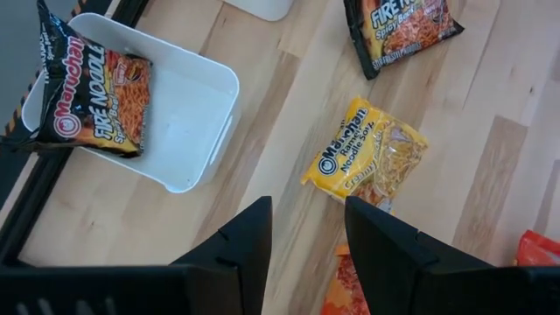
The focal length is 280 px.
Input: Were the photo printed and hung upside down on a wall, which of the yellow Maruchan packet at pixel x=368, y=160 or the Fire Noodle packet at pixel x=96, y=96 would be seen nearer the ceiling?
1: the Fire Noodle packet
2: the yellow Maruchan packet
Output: 2
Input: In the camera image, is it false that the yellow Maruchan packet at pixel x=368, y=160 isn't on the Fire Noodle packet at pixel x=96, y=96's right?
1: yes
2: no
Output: 1
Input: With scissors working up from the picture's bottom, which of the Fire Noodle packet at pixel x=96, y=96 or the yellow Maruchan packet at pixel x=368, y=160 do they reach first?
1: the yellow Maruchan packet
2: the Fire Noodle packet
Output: 1
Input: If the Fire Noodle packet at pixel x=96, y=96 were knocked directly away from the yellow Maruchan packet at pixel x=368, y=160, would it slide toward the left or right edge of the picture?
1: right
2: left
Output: 2
